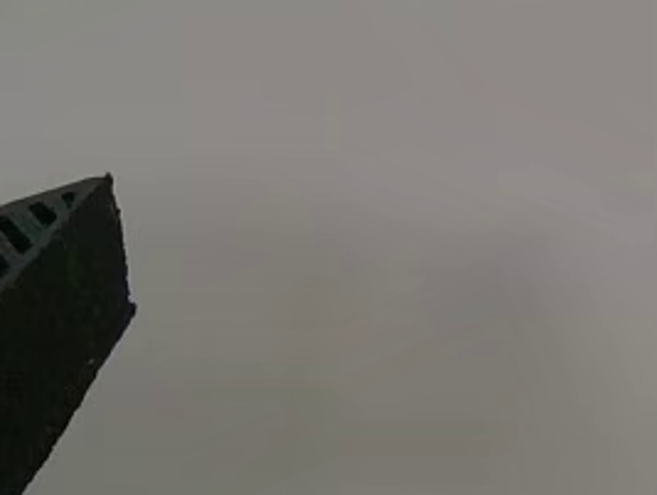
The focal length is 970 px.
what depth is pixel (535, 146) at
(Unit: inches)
13.3

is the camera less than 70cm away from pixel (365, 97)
Yes.

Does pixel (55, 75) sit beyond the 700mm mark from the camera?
No.

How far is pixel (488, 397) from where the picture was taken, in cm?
28.8

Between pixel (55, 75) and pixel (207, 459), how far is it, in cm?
17.5

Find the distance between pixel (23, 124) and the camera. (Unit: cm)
37.8

